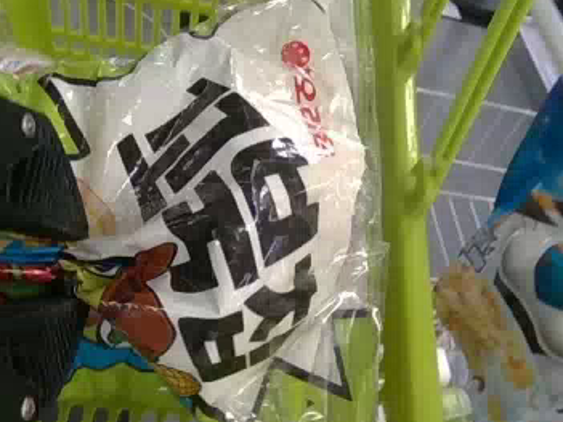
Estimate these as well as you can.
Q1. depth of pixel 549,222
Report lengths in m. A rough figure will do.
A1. 0.46 metres

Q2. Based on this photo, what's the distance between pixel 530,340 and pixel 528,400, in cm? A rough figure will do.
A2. 4 centimetres

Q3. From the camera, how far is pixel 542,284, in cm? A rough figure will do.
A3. 44 centimetres

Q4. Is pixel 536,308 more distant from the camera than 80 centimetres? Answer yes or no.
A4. No

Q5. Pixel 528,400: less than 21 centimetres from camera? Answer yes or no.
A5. No

